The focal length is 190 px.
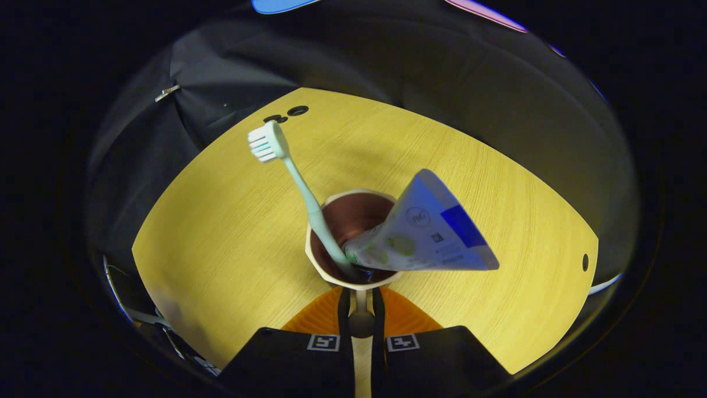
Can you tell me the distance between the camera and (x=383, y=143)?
1.057 ft

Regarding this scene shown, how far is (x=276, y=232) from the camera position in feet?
0.849

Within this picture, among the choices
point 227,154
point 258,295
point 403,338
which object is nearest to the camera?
point 403,338

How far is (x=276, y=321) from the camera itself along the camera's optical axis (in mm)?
183

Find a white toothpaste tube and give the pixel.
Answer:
[428,236]

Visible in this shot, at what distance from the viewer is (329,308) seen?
10.0cm

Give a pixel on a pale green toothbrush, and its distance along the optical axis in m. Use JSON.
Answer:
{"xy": [316, 218], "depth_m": 0.117}

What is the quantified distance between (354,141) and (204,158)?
0.484 metres

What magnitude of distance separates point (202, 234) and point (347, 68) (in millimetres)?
534

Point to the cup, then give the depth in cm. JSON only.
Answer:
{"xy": [330, 275], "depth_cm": 11.4}

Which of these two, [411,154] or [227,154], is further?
[227,154]

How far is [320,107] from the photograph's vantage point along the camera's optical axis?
0.427 metres

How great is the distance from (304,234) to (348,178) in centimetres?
11.6

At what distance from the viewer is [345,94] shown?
0.439 meters

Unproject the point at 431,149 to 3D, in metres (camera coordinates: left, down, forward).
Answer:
(-0.140, -0.102, 0.306)

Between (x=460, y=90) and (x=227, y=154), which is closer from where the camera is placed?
(x=460, y=90)

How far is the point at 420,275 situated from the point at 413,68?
39.9cm

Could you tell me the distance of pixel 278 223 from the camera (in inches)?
10.51

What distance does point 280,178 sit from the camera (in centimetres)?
31.7

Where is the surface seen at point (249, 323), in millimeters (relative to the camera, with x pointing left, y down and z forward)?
(160, 210, 184)
